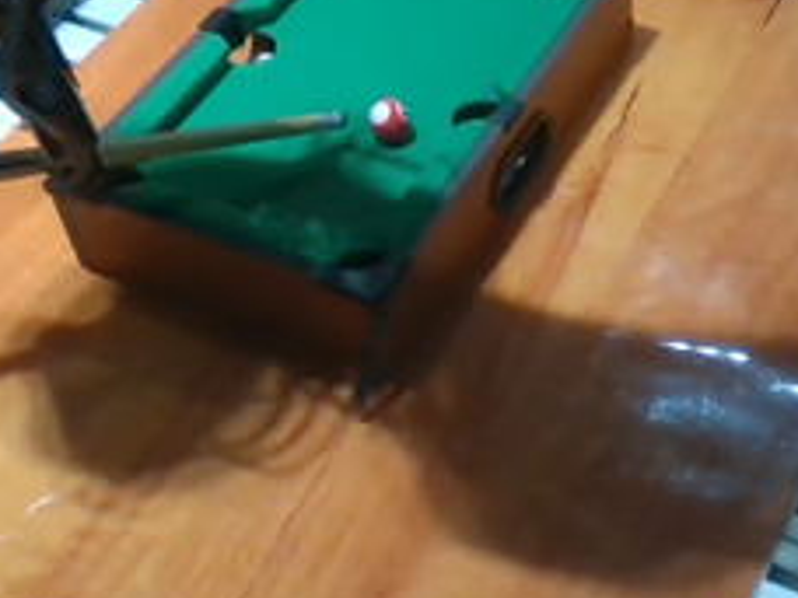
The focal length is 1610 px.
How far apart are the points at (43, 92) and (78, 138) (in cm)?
4.6
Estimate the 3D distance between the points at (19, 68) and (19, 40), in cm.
1.4
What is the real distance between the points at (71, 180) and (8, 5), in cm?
12.8
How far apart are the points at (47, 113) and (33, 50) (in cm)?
3.3
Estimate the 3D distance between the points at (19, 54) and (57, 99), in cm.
3.2
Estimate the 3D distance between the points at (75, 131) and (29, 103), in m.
0.039
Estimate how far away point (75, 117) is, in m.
0.828
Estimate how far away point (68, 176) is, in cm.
89.0
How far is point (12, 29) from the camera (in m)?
0.802
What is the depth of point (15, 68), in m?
0.811
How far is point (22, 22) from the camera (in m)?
0.803
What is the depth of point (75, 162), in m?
0.886
